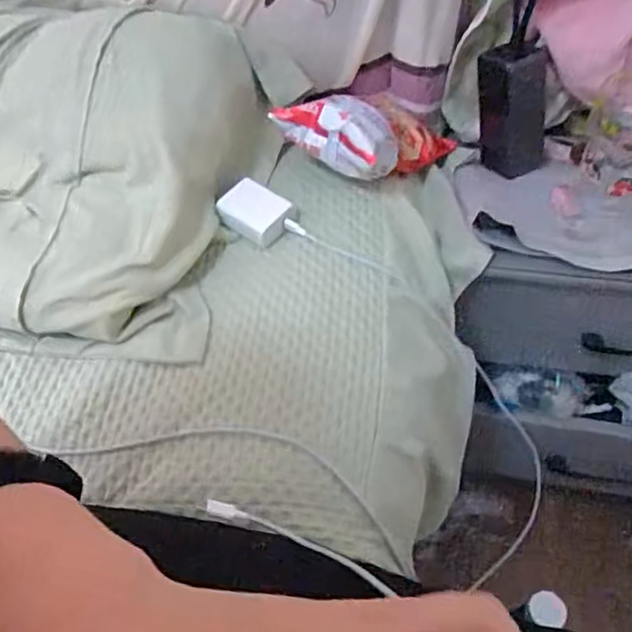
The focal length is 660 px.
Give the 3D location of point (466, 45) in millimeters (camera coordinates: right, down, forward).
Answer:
(163, -293, 712)

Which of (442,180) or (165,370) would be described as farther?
(442,180)

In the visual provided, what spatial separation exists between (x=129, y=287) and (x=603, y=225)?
0.474 metres

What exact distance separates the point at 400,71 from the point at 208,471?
1.580 ft

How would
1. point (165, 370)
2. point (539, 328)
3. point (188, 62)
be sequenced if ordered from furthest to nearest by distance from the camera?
1. point (539, 328)
2. point (188, 62)
3. point (165, 370)

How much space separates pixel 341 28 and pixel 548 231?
306 millimetres

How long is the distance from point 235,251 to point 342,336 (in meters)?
0.152

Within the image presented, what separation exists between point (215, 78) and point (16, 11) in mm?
236

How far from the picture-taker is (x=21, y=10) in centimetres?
70.0

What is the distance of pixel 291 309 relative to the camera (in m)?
0.611

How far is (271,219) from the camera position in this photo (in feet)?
2.153

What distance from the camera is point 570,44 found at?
68.9 cm

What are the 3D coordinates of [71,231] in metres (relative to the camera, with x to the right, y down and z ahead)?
(-0.221, -0.077, 0.605)

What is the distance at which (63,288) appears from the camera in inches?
22.73

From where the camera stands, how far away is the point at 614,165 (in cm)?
67.7

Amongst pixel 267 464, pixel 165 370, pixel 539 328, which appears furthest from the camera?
pixel 539 328

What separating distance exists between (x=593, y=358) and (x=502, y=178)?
0.750 ft

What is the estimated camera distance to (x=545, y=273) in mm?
668

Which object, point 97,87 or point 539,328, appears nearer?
point 97,87

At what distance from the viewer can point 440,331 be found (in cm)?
63.6

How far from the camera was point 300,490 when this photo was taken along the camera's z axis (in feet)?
1.665

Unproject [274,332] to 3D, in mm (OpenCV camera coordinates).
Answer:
(-37, 15, 593)
